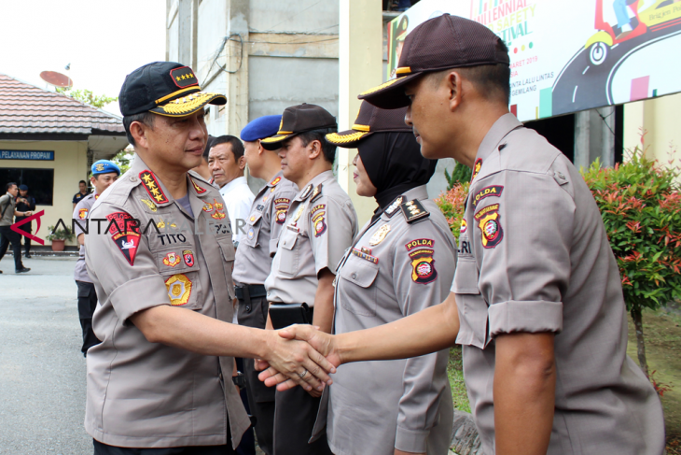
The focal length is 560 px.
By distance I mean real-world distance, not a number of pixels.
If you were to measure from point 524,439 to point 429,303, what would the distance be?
0.84 m

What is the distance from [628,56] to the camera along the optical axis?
11.4ft

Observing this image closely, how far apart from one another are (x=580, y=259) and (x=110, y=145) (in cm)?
1934

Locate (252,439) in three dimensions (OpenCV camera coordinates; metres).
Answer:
(-0.56, 1.35, 3.56)

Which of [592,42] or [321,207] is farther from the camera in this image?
[592,42]

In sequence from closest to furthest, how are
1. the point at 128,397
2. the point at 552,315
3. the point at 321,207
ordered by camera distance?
1. the point at 552,315
2. the point at 128,397
3. the point at 321,207

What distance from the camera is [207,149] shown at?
5352mm

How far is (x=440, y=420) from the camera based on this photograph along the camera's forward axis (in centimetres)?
211

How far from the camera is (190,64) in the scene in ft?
62.7

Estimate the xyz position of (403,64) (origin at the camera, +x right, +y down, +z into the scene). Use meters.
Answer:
(0.17, -0.44, 1.50)

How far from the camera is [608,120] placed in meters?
7.57

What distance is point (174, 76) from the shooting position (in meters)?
2.11

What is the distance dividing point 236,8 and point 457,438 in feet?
39.3

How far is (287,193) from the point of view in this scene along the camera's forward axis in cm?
350

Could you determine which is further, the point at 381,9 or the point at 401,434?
the point at 381,9

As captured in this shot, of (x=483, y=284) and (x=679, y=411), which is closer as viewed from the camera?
(x=483, y=284)

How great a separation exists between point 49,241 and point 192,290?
16210 millimetres

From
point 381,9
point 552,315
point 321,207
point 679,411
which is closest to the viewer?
point 552,315

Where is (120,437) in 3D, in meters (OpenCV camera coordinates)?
(-0.74, 0.70, 1.87)

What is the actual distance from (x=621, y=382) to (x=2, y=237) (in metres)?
13.3

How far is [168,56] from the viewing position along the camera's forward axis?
79.5 ft

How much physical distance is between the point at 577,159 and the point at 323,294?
638cm

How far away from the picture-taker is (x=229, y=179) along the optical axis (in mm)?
4934
